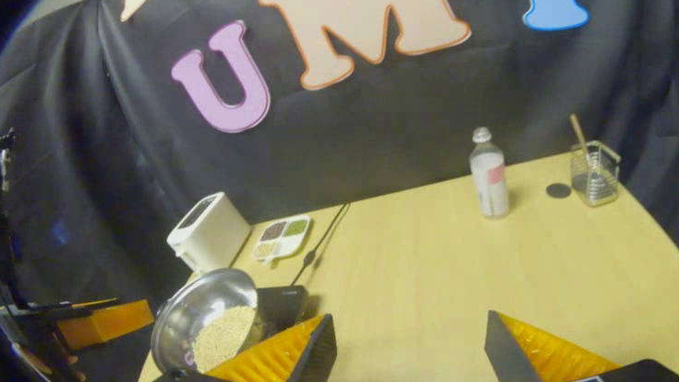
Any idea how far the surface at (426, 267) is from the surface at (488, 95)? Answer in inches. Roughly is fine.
17 inches
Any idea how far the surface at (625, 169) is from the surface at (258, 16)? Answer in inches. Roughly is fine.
40 inches
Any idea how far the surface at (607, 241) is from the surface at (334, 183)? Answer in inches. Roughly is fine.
25 inches
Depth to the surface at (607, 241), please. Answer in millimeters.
315 millimeters
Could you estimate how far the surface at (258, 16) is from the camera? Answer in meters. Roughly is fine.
0.53 meters
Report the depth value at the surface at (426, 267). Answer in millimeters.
477 millimeters
